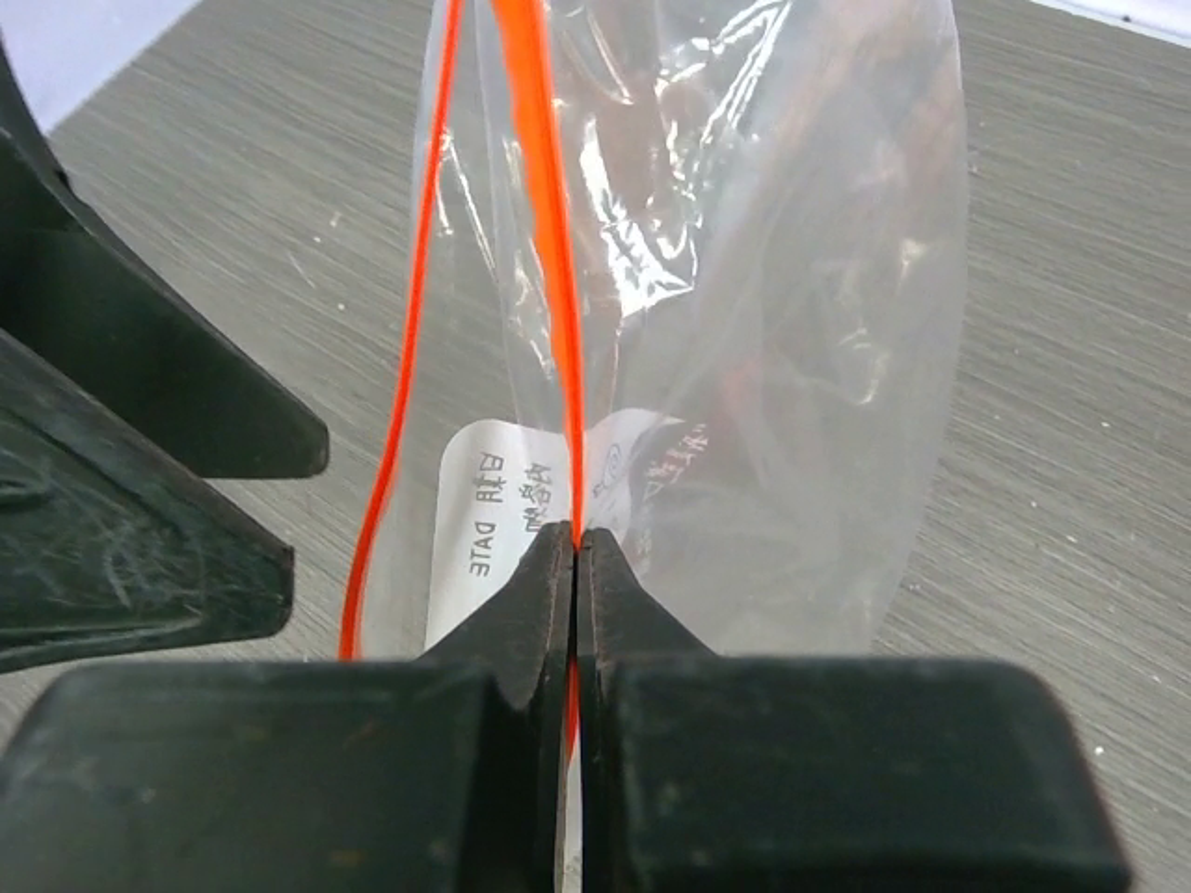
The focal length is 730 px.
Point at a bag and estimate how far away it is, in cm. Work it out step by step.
Pixel: (750, 162)
Endpoints: (408, 328), (959, 328)
Size in the image = 959 - 408 = 551 px
Actual size ~ 29.8 cm
Depth = focal length * actual size / size in the image = 730 * 29.8 / 551 = 39.5 cm
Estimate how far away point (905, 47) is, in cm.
45.8
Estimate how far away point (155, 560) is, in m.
0.10
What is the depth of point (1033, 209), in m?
0.41
